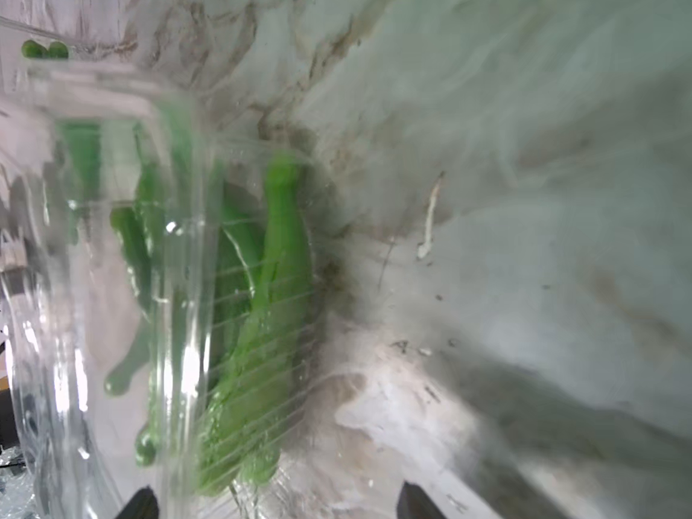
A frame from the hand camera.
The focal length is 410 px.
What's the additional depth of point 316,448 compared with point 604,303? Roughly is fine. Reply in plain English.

57 millimetres, approximately.

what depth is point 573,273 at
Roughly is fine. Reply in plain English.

That's 85 millimetres.

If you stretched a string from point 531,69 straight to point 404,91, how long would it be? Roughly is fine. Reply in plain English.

That's roughly 28 millimetres.

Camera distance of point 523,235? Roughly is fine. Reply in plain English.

Somewhere near 89 millimetres.

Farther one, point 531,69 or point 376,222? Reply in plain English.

Point 376,222 is further away.

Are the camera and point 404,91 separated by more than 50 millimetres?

yes

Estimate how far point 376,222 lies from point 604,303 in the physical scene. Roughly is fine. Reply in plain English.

About 52 millimetres.

